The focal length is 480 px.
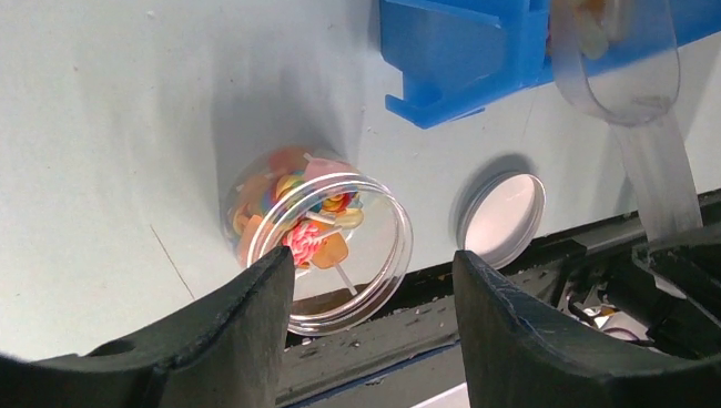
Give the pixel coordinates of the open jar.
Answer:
(402, 266)

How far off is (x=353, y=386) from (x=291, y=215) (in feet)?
0.685

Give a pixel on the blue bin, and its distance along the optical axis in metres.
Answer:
(460, 33), 0.186 metres

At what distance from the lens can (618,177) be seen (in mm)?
453

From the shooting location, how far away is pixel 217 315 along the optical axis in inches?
3.66

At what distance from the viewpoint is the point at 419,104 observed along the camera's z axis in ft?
0.740

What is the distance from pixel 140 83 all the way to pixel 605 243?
0.464 m

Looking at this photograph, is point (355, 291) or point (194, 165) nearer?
point (194, 165)

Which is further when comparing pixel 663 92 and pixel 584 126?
pixel 584 126

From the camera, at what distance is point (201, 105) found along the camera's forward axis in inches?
8.86

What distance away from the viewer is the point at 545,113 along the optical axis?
354 millimetres

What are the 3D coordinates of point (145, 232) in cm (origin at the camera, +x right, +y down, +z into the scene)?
(-10.6, 1.4, 23.9)

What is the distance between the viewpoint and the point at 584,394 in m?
0.053

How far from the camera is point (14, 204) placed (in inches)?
8.06

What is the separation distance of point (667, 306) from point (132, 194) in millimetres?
481

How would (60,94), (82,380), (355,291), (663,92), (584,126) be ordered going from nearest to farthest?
(82,380) → (60,94) → (663,92) → (355,291) → (584,126)

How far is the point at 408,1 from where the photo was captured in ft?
0.652

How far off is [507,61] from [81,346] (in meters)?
0.245

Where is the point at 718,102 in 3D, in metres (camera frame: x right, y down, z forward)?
(0.386, -0.110, 0.494)
